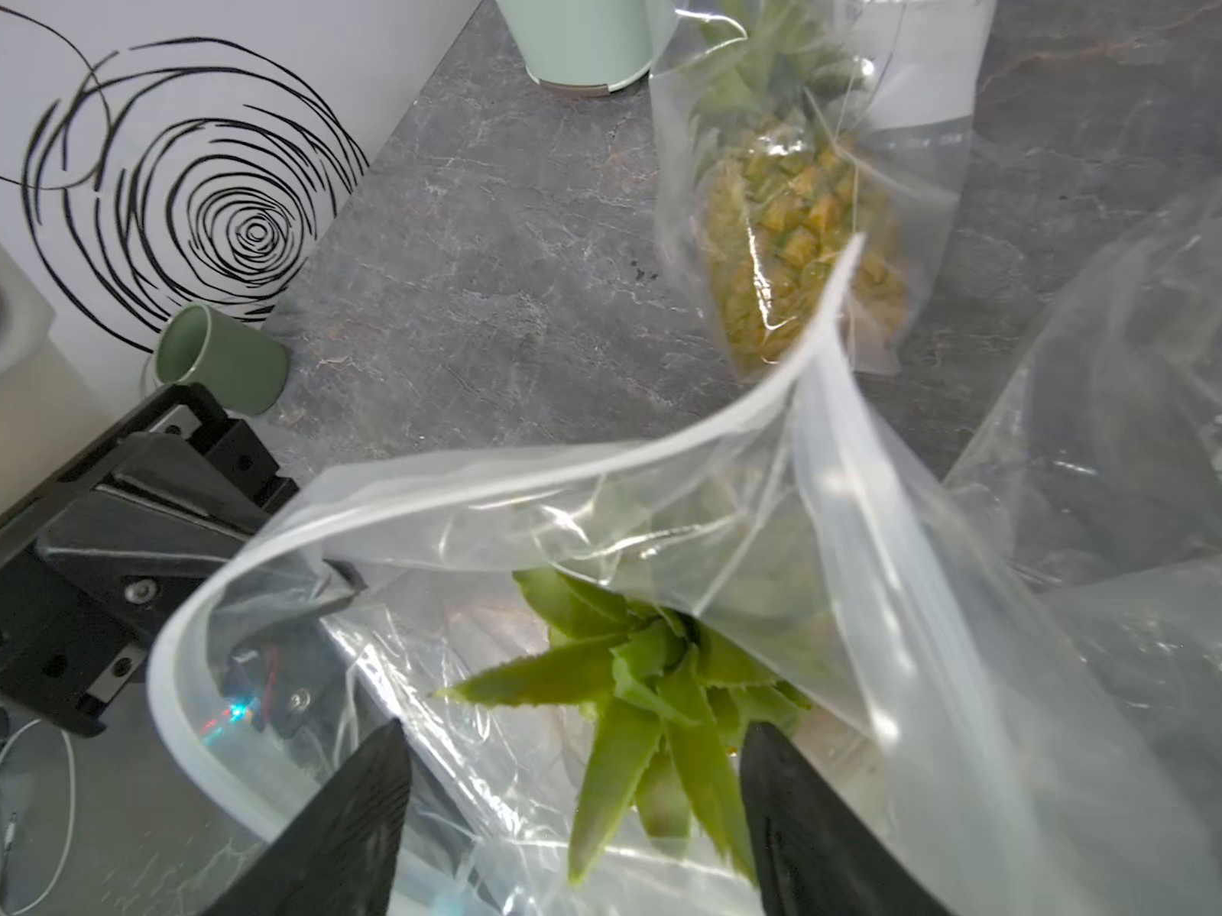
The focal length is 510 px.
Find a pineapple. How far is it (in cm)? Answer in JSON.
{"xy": [792, 195], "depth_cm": 23.4}
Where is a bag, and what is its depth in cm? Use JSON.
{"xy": [812, 100], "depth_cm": 23.2}
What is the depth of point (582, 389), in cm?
37.9
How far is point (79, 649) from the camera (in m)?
0.160
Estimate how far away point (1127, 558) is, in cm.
21.9
